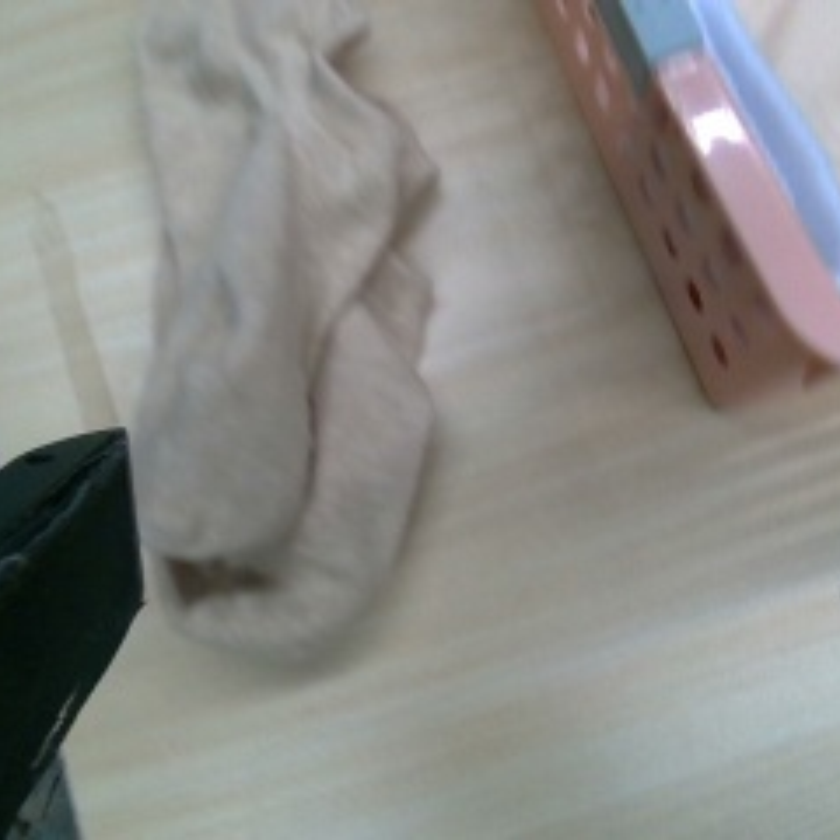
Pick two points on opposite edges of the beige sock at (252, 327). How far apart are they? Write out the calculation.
Physical size ≈ 7.3 cm
Opposite edges: (160, 326), (423, 330)
Size in pixels = √((423 − 160)² + (330 − 326)²) = 263 px
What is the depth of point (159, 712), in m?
0.199
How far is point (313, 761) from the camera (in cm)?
19.5
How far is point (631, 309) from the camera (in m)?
0.212
